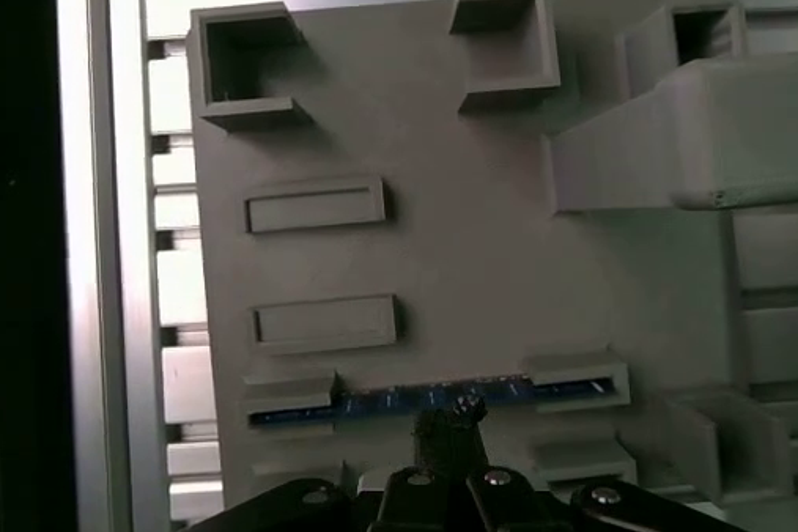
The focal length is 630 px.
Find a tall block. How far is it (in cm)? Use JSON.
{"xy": [724, 136], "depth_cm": 11.6}
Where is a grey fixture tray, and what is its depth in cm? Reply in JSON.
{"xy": [457, 167], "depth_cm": 25.3}
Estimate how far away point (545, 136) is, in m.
0.254
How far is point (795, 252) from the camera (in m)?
0.264
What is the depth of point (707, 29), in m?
0.231
